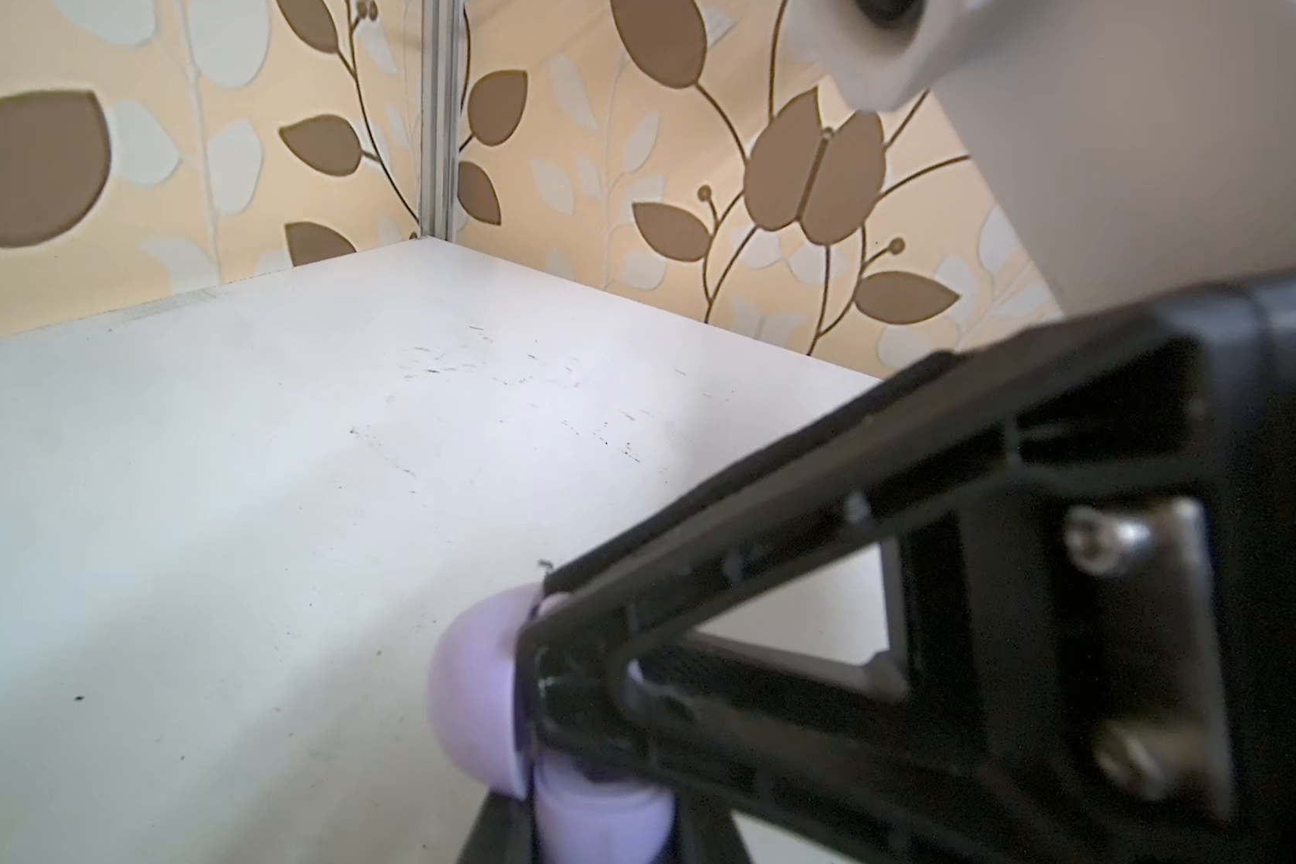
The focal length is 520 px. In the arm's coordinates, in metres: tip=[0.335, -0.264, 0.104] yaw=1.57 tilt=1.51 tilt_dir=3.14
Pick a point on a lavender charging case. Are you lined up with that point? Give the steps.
Lavender charging case: pixel (589, 838)
Where the gripper would land if it went straight down: (603, 764)
Offset right in the picture ≈ -0.004 m
Offset up in the picture ≈ -0.020 m
Picture right, in the arm's axes = (cos(yaw), sin(yaw)) = (cos(1.57), sin(1.57)) = (0.001, 1.000)
Picture up, in the arm's axes = (-sin(yaw), cos(yaw)) = (-1.000, 0.001)
Move = offset right × picture right + offset up × picture up = -0.004 × (0.001, 1.000) + (-0.020) × (-1.000, 0.001) = (0.020, -0.004) m
Goal = tip + move = (0.335, -0.264) + (0.020, -0.004) = (0.355, -0.268) m
Length of the move = √(0.020² + (-0.004)²) = 0.02040 m
Lined up (within 0.02 m)? 0.02040 ≥ 0.02, so no
